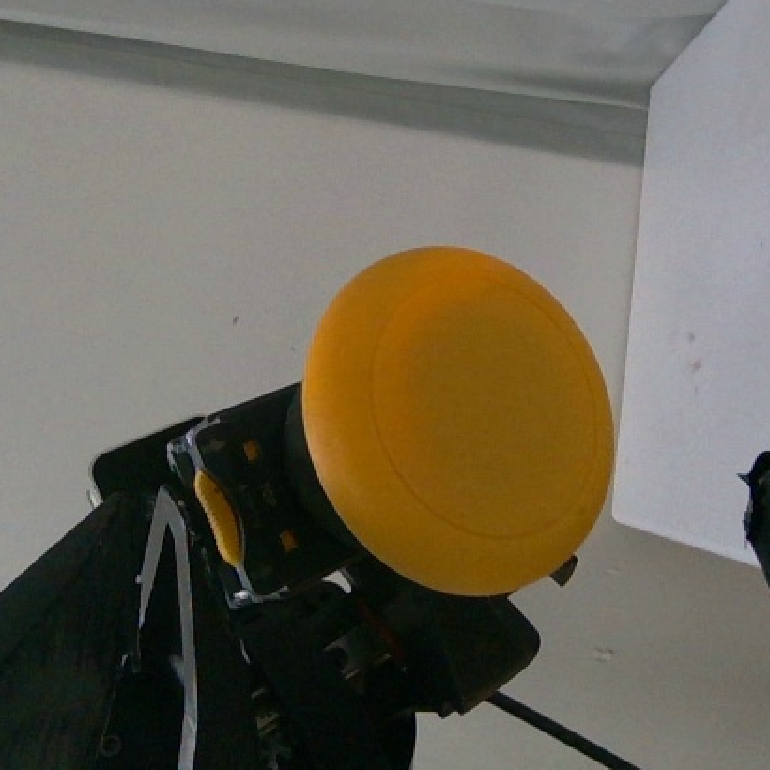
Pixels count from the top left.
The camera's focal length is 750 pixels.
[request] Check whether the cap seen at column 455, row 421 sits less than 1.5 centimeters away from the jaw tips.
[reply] no
